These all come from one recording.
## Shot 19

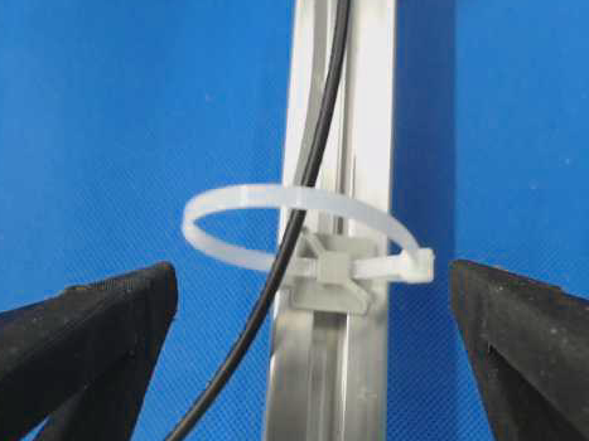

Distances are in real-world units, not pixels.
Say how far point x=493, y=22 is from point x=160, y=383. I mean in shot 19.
around 15.7 cm
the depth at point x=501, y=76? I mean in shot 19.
around 26.3 cm
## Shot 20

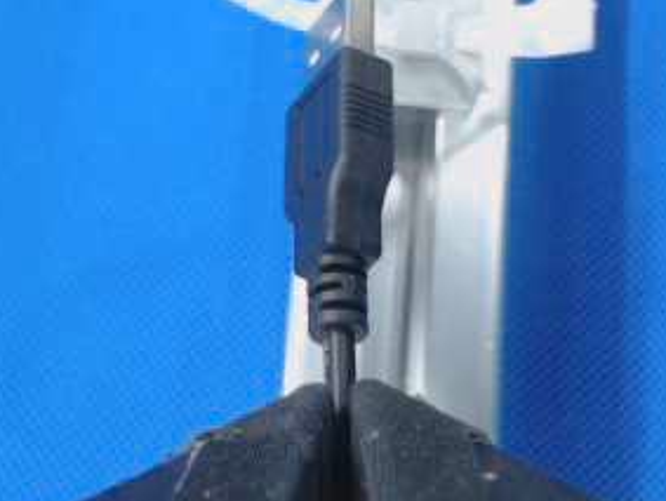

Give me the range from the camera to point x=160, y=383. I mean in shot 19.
around 22.4 cm
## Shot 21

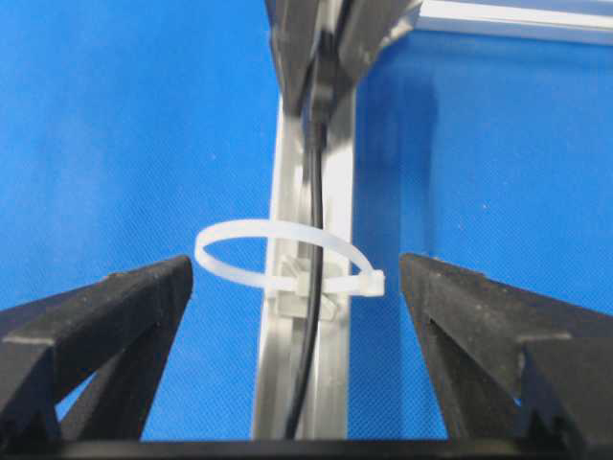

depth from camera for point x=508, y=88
around 28.1 cm
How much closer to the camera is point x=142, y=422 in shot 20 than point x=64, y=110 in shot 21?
3.5 cm
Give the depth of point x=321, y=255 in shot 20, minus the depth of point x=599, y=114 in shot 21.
-12.7 cm
